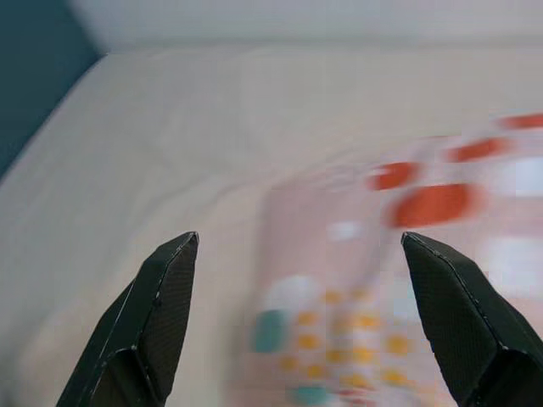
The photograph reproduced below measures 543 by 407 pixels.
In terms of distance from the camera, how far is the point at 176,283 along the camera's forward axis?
0.089 metres

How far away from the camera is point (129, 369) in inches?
2.72

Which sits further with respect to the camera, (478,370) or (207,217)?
(207,217)

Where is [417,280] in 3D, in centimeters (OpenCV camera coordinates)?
(4.3, 2.4, 10.3)

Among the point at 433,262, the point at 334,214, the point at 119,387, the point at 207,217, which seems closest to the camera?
the point at 119,387

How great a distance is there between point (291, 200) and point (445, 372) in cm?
30.1

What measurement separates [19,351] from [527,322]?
0.618 meters

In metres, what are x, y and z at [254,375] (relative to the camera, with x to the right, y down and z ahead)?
(-0.015, 0.145, 0.283)

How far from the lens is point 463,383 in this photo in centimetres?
7.7

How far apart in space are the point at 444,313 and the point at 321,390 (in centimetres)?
19.9

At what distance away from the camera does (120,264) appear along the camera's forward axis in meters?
0.541

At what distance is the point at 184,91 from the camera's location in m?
0.778

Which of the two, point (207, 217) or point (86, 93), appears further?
point (86, 93)

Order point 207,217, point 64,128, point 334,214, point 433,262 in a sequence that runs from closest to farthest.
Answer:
1. point 433,262
2. point 334,214
3. point 207,217
4. point 64,128

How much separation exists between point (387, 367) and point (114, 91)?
0.806 metres

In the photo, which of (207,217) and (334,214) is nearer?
(334,214)

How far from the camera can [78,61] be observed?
0.888 metres

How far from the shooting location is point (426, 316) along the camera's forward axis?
3.76 inches

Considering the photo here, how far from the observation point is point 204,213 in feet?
1.843

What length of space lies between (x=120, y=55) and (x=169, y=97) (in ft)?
0.688

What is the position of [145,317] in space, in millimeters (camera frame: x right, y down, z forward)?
(-27, 25, 72)

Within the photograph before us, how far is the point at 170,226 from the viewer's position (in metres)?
0.561

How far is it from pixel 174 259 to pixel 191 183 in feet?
1.752
